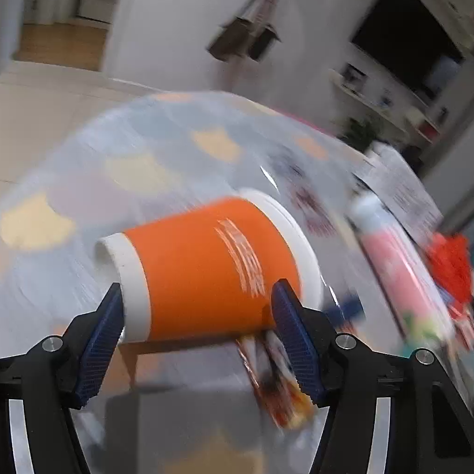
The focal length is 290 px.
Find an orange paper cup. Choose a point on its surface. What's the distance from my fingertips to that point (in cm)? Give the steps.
Where the fingertips would meet: pixel (201, 290), depth ≈ 13.1 cm
Orange paper cup: pixel (200, 272), depth ≈ 12.5 cm
Ahead = object depth - fingertip depth = 12.5 - 13.1 = -0.6 cm
Right of the fingertips ≈ 0.0 cm
Down from the fingertips ≈ -1.0 cm
Straight-line distance = √(ahead² + right² + down²) = √((-0.6)² + 0.0² + (-1.0)²) = 1.2 cm
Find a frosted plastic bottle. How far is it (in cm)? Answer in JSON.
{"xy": [420, 311], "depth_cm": 19.2}
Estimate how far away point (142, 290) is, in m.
0.113
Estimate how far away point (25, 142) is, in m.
1.162
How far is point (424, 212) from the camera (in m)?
0.273
